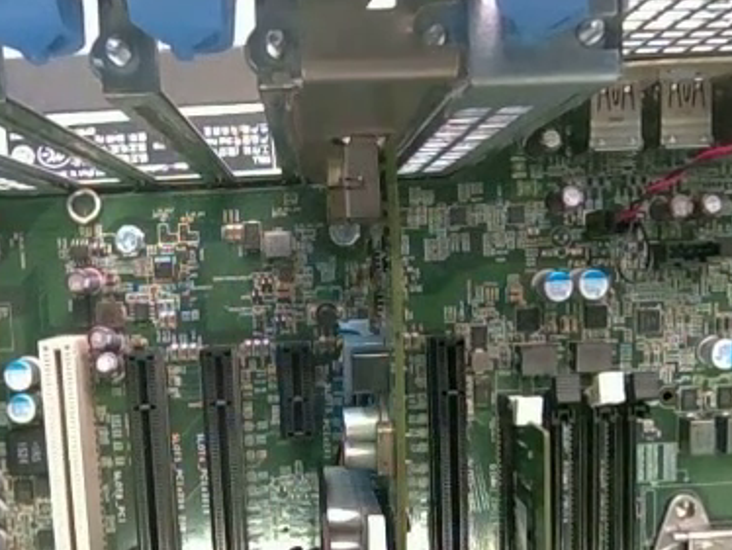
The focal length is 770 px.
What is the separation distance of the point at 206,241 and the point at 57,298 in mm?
43

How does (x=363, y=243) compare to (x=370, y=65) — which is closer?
(x=370, y=65)

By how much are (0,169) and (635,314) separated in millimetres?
165

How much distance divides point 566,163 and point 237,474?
0.404 ft

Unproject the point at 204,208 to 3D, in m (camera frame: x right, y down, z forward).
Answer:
(-0.044, -0.018, 0.208)

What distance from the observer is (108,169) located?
173mm

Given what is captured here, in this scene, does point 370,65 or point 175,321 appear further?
point 175,321

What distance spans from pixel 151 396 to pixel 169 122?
0.104 metres

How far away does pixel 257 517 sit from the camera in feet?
0.686

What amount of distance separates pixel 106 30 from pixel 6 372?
131mm

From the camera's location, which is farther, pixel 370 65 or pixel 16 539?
pixel 16 539

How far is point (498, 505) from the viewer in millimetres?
213

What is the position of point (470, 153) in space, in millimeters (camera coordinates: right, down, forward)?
(23, -26, 174)

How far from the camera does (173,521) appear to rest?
0.207 metres

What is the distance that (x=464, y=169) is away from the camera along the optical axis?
0.213m

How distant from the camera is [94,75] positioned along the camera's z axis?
4.07 inches

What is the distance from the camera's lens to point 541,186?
214 mm

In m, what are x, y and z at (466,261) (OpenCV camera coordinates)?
(0.027, -0.003, 0.214)

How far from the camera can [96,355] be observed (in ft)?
0.660

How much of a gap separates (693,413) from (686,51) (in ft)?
0.323

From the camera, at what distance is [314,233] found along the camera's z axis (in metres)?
0.210
